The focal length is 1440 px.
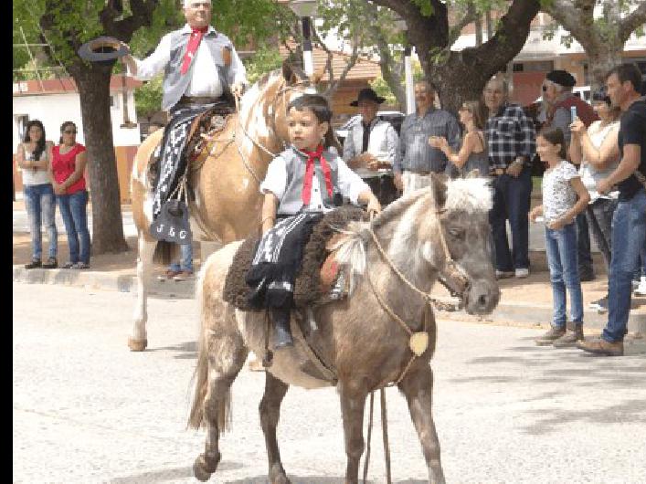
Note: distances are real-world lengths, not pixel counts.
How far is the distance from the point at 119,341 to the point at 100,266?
7.25m

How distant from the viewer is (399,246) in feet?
21.3

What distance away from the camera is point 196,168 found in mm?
11675

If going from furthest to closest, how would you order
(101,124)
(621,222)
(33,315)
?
(101,124), (33,315), (621,222)

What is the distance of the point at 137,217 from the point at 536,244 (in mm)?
8172

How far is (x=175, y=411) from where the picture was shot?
9737mm

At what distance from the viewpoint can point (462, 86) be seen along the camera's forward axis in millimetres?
18546

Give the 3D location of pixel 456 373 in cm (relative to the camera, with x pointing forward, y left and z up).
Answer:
(1101, -102, -101)

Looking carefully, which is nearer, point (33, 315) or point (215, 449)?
point (215, 449)

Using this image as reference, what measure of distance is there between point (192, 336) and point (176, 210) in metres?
2.19

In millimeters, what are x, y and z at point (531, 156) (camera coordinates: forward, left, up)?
(15658, -2271, 932)

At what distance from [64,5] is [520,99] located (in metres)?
43.5

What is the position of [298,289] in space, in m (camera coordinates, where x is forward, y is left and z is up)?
(6.64, 0.11, -0.22)

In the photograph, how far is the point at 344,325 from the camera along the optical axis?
6.54 m

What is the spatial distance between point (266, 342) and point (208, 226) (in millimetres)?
4848

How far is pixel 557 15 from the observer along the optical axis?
27379mm

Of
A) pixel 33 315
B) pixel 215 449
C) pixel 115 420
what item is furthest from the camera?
pixel 33 315

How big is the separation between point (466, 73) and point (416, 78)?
33508 mm

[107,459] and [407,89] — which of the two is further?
[407,89]

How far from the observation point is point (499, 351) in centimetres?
1213

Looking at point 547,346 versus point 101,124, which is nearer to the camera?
point 547,346

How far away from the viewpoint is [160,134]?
41.0 ft

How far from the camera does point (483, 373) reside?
1095 cm
